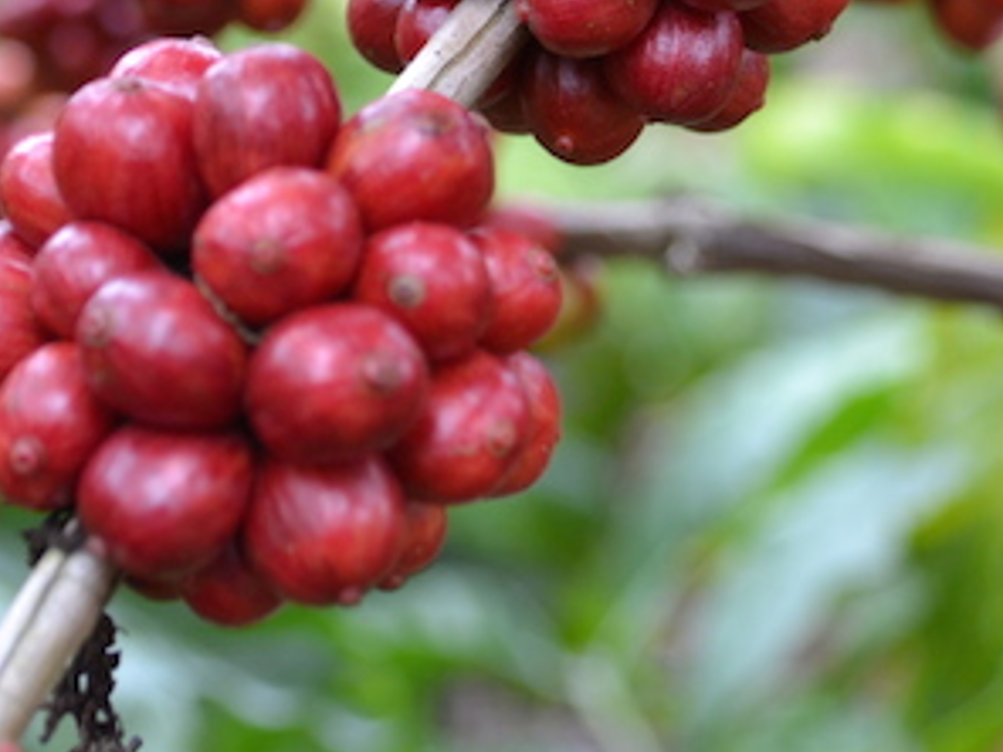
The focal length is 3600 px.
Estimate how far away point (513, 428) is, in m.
0.278
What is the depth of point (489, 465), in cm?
27.6
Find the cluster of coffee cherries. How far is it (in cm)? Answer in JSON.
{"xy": [249, 326], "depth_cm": 27.3}
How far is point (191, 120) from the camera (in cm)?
28.2
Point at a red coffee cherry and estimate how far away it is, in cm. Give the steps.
Pixel: (333, 384)
Edge pixels: (249, 414), (421, 353)
Size in the image = √((421 - 249)² + (414 - 353)²) = 182 px
Physical size ≈ 1.4 cm
Distance = focal length × physical size / size in the image = 3600 × 1.4 / 182 = 27.7 cm
